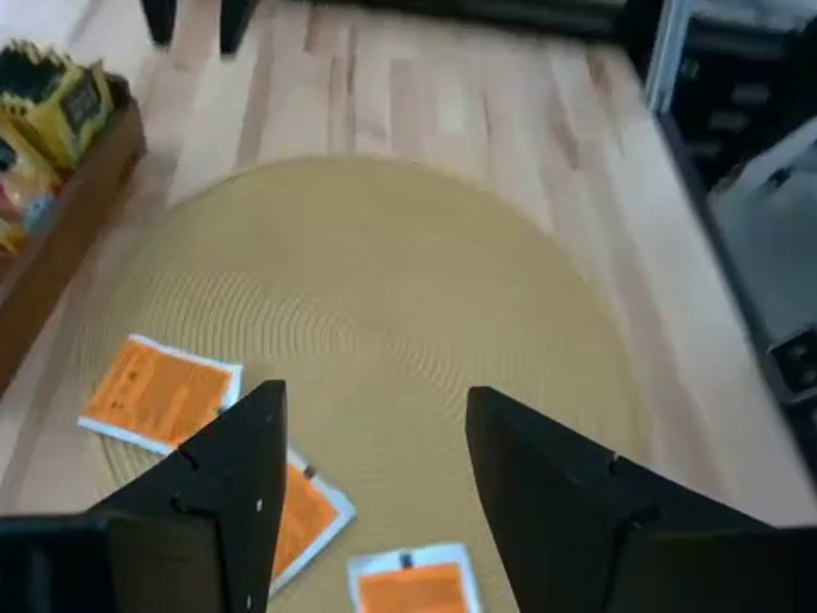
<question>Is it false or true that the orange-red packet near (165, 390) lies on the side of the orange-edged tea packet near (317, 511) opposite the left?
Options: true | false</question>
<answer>false</answer>
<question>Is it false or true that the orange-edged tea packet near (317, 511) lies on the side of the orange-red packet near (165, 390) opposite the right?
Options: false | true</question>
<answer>false</answer>
